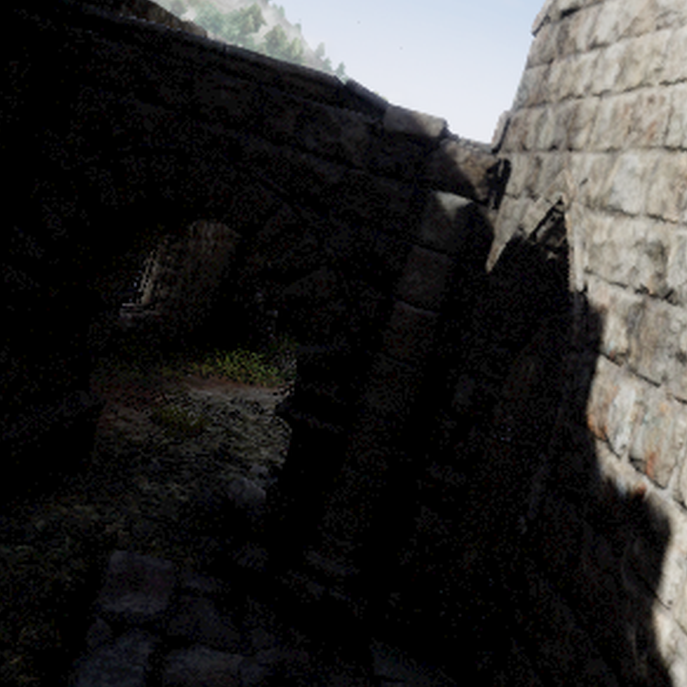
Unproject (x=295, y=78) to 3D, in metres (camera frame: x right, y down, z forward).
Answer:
(-0.44, -2.52, 6.75)

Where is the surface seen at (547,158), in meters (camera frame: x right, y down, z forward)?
(1.65, -1.52, 5.78)

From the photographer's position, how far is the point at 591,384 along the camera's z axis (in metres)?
4.39

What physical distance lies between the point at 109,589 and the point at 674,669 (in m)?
4.61

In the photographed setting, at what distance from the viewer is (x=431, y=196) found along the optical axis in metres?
6.50

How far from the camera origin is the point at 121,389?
1338 centimetres

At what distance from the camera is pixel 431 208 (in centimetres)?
648

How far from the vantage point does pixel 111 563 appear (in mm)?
6940

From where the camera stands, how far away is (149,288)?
16600 mm

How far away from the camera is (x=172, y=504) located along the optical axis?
9375mm

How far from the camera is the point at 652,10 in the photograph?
4.59m

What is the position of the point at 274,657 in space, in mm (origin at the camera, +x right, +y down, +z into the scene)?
(-492, 2310, 6432)

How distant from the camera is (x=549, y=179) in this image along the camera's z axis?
18.5 feet

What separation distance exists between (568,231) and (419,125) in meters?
2.11

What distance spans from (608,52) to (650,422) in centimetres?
288
